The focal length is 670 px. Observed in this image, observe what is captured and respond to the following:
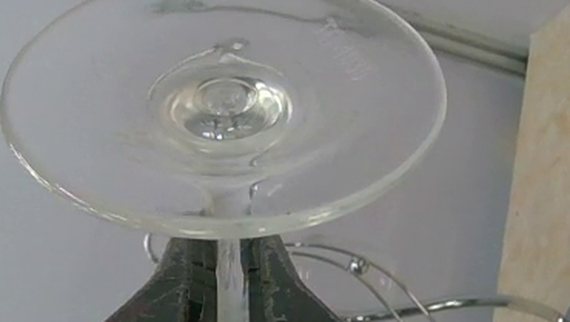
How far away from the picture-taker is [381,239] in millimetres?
814

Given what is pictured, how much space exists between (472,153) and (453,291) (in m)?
0.180

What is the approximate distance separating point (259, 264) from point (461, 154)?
0.782 metres

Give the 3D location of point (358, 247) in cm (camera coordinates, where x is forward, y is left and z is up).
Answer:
(80.6, -8.6, -10.3)

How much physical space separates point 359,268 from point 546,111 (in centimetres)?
27.7

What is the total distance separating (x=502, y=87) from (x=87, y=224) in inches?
22.21

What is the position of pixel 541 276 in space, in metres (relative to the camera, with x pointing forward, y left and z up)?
(0.670, -0.252, -0.113)

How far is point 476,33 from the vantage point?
87.7 cm

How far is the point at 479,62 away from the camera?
0.896 meters

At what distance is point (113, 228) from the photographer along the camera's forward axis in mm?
752

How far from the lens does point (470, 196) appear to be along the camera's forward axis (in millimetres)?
851

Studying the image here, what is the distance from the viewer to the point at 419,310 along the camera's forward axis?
794 millimetres

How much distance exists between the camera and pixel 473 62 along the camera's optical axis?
899 millimetres

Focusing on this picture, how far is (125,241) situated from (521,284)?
429mm

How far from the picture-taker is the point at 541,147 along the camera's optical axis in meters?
0.748

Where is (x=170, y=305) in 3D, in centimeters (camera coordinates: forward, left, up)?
(9.4, 1.6, -2.0)

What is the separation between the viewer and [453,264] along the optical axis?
822 mm
